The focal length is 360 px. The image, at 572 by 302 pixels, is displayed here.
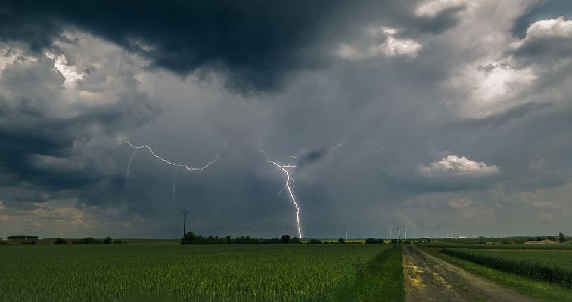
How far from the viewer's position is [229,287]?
52.8 ft

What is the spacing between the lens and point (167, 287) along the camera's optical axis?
16562 mm

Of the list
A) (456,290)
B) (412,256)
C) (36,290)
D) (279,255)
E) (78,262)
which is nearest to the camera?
(36,290)

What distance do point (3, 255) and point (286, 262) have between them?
2073 inches

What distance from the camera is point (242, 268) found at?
27.0 m

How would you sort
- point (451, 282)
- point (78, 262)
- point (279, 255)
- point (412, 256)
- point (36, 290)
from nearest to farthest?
point (36, 290) < point (451, 282) < point (78, 262) < point (279, 255) < point (412, 256)

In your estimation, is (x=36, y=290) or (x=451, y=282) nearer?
(x=36, y=290)

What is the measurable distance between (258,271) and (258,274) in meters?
1.82

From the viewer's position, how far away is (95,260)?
41719mm

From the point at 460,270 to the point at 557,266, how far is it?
966 cm

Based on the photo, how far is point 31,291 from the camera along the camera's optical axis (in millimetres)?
16109

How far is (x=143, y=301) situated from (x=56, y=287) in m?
6.94

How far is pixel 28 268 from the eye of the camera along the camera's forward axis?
101ft

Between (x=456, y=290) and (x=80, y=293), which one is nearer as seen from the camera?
(x=80, y=293)

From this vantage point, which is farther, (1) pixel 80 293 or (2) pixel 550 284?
(2) pixel 550 284

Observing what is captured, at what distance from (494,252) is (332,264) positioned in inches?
1969

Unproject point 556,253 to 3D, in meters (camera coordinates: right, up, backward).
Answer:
(43.76, -16.55, -58.09)

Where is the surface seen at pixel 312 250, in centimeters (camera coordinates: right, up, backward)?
(551, -2073, -7450)

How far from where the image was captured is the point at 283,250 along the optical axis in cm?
7338

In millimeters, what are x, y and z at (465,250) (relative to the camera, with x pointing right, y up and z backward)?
(36066, -20103, -72250)

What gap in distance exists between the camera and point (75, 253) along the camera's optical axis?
211 feet

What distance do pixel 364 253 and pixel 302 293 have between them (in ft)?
149

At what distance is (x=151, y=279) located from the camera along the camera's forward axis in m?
20.1
